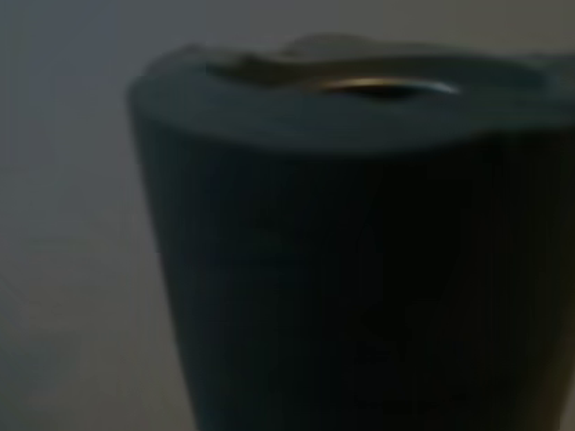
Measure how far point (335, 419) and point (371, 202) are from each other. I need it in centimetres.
4.1
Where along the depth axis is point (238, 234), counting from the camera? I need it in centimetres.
10.7
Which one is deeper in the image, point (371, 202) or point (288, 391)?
point (371, 202)
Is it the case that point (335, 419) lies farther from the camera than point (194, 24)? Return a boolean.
false
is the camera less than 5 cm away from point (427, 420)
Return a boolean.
false
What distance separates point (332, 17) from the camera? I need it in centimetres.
22.7
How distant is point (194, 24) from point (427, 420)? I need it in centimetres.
21.4
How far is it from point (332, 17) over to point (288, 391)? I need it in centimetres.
18.0
